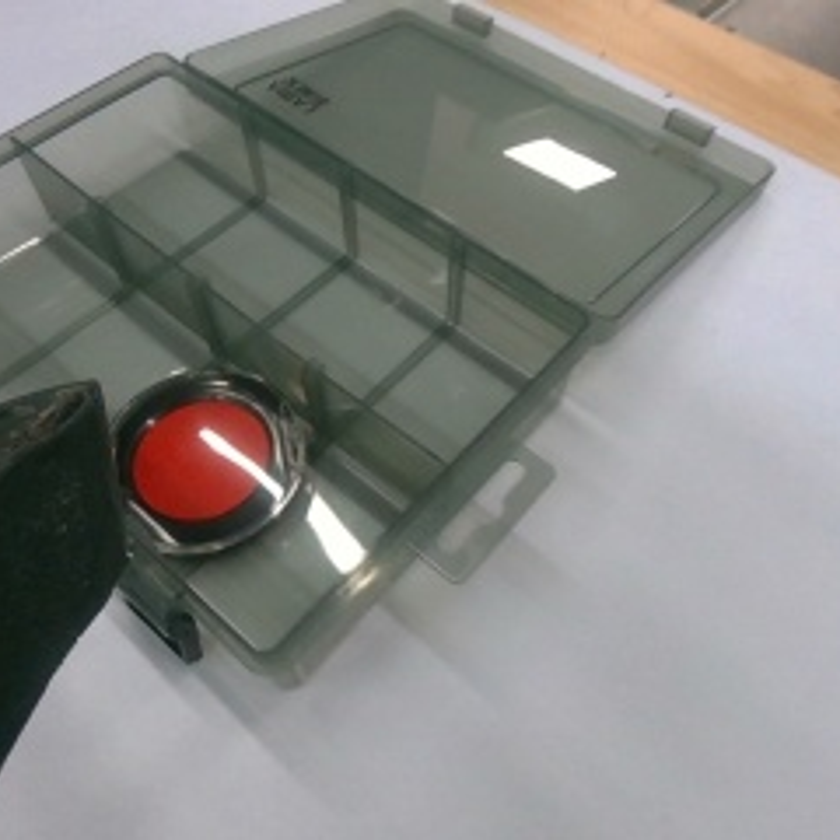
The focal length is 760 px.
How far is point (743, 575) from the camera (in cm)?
22.3
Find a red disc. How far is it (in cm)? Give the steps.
Position in the image: (201, 463)
Edge pixels: (152, 509), (251, 410)
Size in pixels = sqrt((251 - 152)**2 + (509 - 410)**2) = 140 px
True size ~ 4.1 cm
Distance = focal length * true size / size in pixels = 760 * 4.1 / 140 = 22.3 cm
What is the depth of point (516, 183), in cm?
30.7
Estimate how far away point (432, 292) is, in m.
0.270
